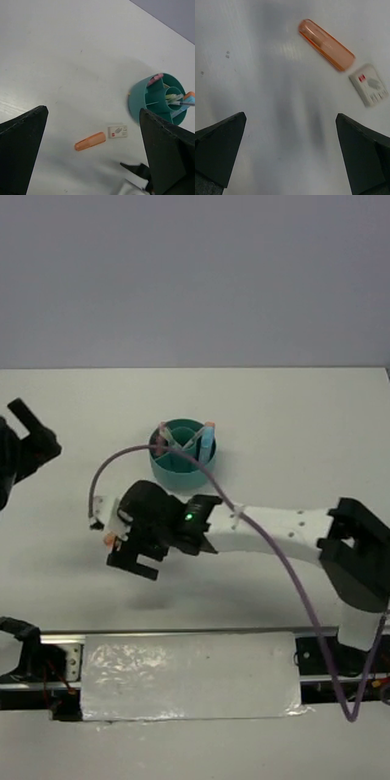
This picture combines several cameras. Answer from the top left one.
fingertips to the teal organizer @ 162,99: 12.5 inches
